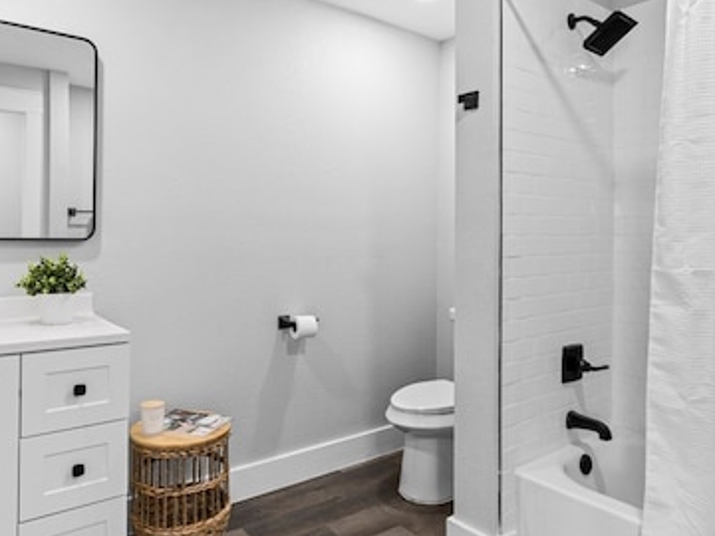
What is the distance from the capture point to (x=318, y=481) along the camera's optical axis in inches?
115

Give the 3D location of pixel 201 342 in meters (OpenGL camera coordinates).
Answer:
(-0.71, -0.33, -2.51)

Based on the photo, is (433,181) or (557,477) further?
(433,181)

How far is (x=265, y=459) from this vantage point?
276 cm

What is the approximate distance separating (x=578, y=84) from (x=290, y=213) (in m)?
1.42

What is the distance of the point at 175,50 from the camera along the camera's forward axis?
92.7 inches

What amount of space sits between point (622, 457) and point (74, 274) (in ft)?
7.66

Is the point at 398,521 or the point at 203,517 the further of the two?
the point at 398,521

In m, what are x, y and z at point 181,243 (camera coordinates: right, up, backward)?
(-0.78, 0.11, -2.43)

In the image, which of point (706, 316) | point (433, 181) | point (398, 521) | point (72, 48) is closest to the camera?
point (706, 316)

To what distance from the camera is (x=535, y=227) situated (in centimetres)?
227

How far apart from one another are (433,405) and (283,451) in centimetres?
78

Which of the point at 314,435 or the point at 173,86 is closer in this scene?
the point at 173,86

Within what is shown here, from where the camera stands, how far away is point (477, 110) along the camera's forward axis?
2.16 m

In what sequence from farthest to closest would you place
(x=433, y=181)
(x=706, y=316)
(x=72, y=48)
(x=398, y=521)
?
1. (x=433, y=181)
2. (x=398, y=521)
3. (x=72, y=48)
4. (x=706, y=316)

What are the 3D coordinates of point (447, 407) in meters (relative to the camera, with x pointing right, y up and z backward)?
(0.40, -0.63, -2.67)

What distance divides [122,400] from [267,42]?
1768 mm

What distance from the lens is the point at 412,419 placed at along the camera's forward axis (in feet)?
8.76

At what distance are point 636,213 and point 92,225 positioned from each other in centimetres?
234

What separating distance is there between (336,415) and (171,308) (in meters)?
1.12

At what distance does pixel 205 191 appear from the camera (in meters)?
2.48

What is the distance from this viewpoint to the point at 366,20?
3.08 metres

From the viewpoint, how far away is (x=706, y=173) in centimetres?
159
